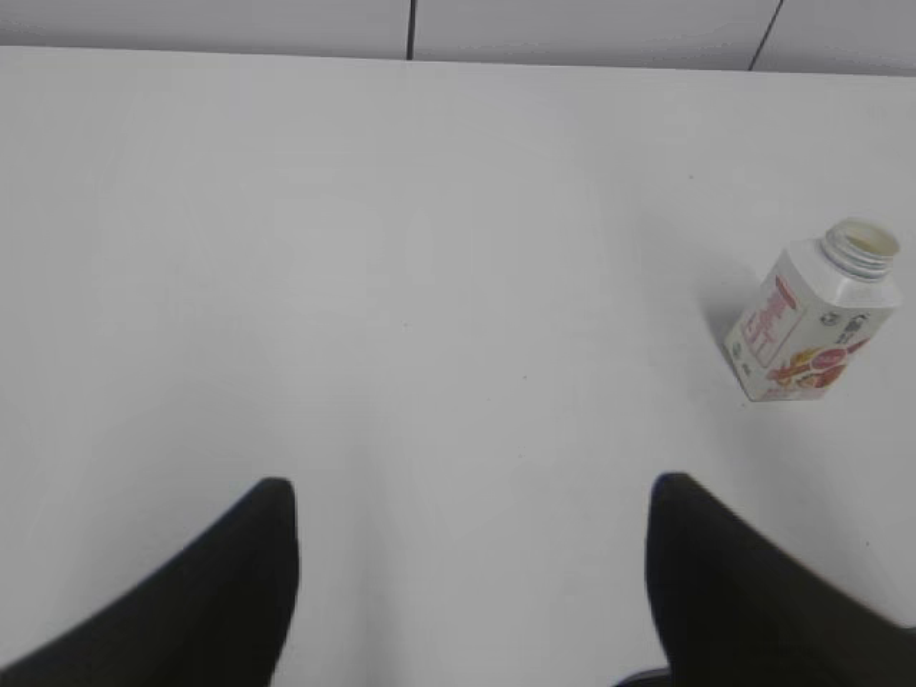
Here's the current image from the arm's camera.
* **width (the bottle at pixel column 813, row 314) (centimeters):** 6.8
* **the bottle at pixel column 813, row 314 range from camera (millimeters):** 408
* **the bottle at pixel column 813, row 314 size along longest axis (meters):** 0.129
